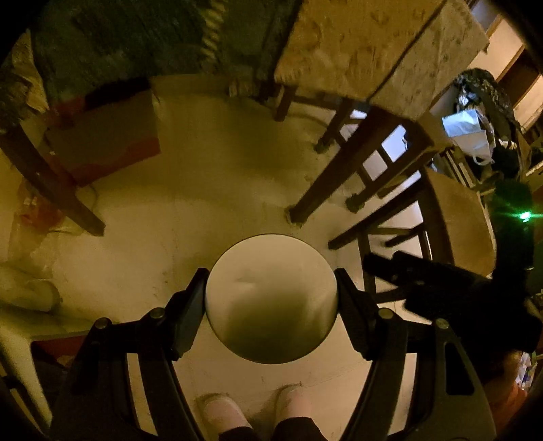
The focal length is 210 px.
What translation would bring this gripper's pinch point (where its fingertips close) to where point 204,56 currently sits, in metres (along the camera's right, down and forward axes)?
(-0.058, -0.175, 0.003)

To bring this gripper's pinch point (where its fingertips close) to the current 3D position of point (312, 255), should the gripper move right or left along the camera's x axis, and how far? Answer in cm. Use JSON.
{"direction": "right", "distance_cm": 2.1}

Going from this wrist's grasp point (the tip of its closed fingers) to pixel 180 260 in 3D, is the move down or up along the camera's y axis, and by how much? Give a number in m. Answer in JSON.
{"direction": "down", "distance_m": 0.082}

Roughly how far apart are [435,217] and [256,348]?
1.236 ft

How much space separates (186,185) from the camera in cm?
62.9

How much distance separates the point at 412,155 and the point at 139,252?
32.66 inches

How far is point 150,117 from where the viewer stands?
0.48 m

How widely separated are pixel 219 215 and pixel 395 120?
0.53m

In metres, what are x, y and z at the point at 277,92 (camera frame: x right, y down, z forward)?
(0.029, -0.610, 0.874)

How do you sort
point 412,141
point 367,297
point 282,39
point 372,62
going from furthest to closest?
point 412,141, point 372,62, point 282,39, point 367,297

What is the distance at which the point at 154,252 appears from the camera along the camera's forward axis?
0.52 metres

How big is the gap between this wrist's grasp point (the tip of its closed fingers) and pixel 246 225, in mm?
513

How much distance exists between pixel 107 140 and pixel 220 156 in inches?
15.89

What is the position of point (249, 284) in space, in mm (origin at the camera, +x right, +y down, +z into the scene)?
(-11, 31, 95)

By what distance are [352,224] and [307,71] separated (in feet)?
2.21

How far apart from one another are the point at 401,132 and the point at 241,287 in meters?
1.57

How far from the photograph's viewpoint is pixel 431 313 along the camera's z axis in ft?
0.26

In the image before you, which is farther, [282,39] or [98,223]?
[98,223]

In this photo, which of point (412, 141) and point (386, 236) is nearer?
point (412, 141)

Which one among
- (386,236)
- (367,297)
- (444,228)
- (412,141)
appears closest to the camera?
(367,297)

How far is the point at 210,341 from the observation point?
0.47 metres

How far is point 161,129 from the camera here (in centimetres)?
68.2

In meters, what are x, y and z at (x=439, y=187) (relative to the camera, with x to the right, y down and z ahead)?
(0.325, -0.060, 0.303)

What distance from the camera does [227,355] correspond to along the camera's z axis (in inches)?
18.54

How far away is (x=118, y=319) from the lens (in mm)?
412

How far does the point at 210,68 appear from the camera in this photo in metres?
0.15

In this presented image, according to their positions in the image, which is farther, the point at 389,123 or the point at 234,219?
the point at 234,219
